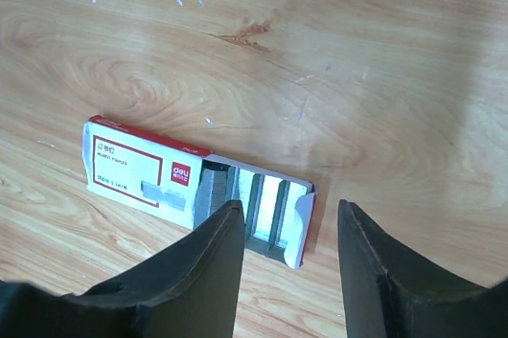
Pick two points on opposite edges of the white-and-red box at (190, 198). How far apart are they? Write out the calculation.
Actual span ≈ 3.9 cm
Endpoints: (182, 225), (207, 149)
Apparent span = √((207 − 182)² + (225 − 149)²) = 80 px
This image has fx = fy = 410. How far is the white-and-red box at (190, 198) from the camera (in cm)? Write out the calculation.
Distance from the camera = focal length × actual span ÷ apparent span = 410 × 3.9 ÷ 80 = 20.0 cm
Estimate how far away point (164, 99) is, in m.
0.198
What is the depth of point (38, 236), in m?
0.260
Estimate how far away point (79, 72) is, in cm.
21.2
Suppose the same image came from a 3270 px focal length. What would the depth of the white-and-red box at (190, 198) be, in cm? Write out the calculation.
Distance from the camera = focal length × actual span ÷ apparent span = 3270 × 3.9 ÷ 80 = 159.4 cm
